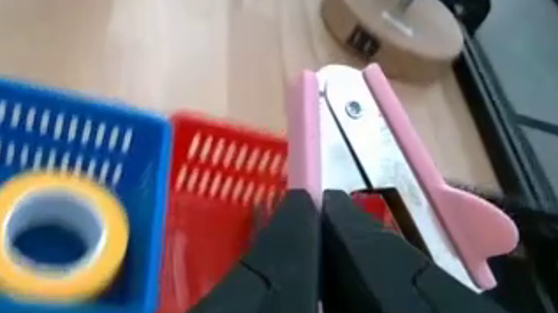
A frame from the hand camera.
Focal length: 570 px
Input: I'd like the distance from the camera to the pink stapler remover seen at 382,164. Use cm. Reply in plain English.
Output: Roughly 13.0 cm from the viewpoint.
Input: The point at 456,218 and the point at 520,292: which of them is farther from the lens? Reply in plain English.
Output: My answer is the point at 520,292.
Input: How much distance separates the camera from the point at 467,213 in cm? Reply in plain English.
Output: Estimated at 12.8 cm.
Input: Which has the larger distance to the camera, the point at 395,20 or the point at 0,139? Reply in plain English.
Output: The farther one is the point at 395,20.
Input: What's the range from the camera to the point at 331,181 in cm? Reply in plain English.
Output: Around 12.4 cm.
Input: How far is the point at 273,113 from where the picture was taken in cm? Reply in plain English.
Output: The depth is 42.5 cm.
